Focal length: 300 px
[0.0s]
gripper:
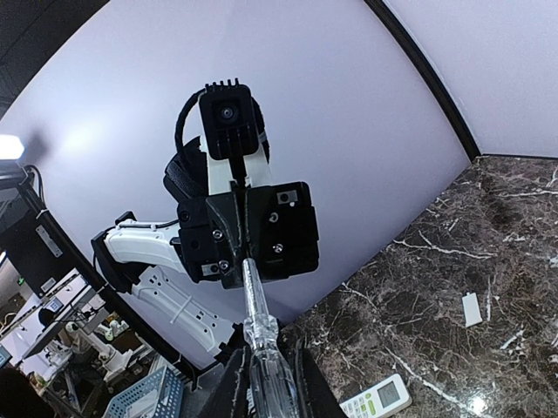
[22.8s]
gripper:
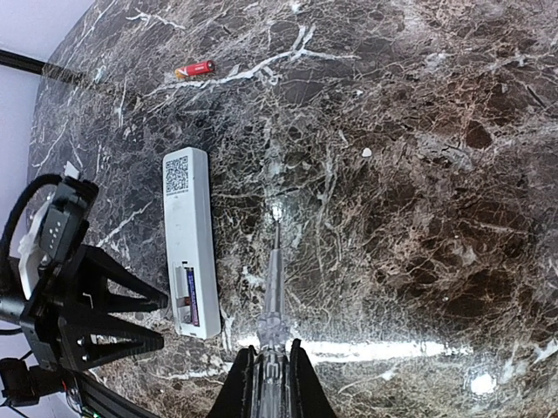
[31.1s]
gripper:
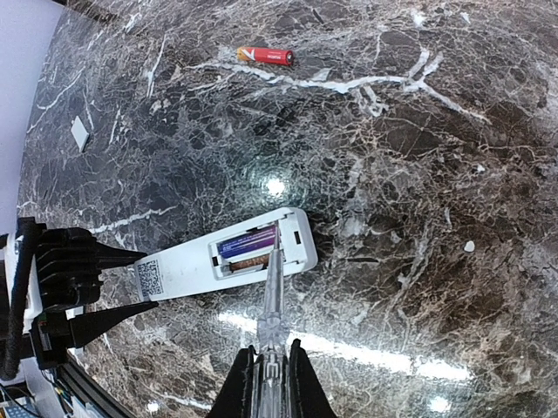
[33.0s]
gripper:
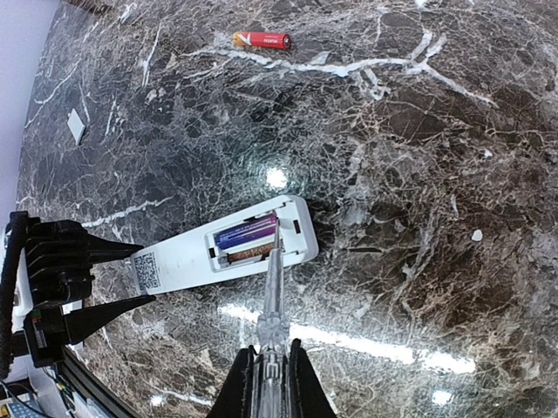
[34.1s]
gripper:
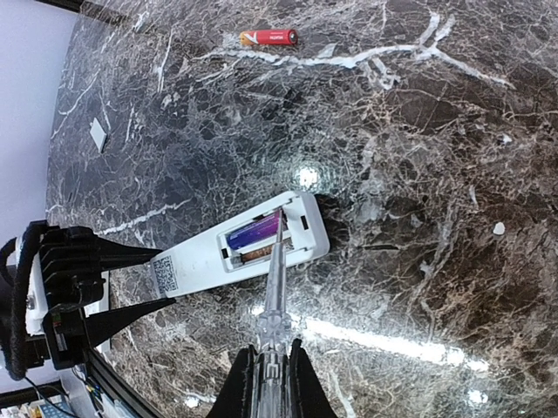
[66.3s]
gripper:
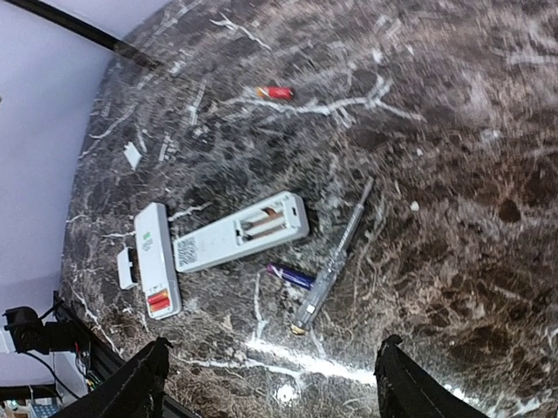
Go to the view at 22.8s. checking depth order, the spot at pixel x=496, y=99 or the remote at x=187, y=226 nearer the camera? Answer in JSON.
{"answer": "spot at pixel x=496, y=99"}

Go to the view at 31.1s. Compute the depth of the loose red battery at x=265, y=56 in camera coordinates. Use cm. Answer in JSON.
{"answer_cm": 18.3}

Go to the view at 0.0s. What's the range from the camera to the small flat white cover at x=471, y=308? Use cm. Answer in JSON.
{"answer_cm": 36.5}

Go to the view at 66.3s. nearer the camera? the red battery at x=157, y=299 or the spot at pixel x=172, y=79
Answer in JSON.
{"answer": "red battery at x=157, y=299"}

